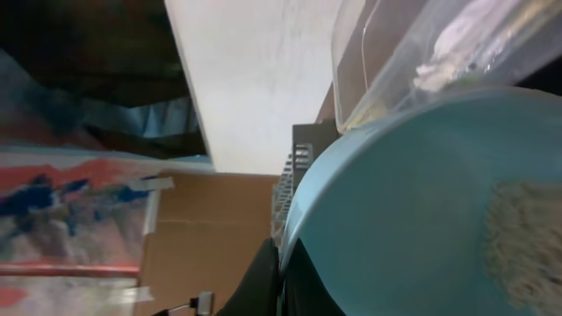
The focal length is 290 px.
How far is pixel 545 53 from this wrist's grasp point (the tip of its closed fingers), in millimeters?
206

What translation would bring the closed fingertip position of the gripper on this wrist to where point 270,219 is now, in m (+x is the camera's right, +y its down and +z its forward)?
(-0.031, 0.229, 1.097)

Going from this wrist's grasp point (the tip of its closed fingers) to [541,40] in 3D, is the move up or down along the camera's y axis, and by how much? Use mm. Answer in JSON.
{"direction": "up", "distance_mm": 105}

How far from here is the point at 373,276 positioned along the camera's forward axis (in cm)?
13.5

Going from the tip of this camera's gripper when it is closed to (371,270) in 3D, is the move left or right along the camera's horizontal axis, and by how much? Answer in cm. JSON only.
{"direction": "right", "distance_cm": 4.4}

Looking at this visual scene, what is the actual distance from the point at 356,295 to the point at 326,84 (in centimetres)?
64.2

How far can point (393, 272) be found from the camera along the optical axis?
13.6 centimetres

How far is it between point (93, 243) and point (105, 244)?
0.05 metres

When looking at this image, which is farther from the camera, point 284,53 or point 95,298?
point 95,298

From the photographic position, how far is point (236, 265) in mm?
1132

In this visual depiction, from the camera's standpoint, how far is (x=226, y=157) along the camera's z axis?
1.14m

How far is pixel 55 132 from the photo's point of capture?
1.19 meters

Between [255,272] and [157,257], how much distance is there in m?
1.23

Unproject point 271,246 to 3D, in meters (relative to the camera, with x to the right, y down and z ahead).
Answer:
(-0.002, 0.027, 0.085)

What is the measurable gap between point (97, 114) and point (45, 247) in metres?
0.60

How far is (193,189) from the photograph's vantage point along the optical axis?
1243 mm

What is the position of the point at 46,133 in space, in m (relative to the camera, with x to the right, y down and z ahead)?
(-0.990, -0.098, 1.201)

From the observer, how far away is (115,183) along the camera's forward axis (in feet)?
4.06

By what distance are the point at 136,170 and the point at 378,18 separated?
4.055 ft

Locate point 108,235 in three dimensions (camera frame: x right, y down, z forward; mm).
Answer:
(-700, 325, 1165)

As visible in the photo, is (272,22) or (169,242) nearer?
(272,22)

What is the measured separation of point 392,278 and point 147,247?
121.3cm

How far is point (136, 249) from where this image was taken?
3.769 ft

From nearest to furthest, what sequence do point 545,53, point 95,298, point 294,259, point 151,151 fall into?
point 294,259 → point 545,53 → point 95,298 → point 151,151

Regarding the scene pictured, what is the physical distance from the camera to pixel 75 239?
3.792 feet

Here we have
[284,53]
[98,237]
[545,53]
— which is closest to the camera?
[545,53]

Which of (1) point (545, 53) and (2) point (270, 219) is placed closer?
(1) point (545, 53)
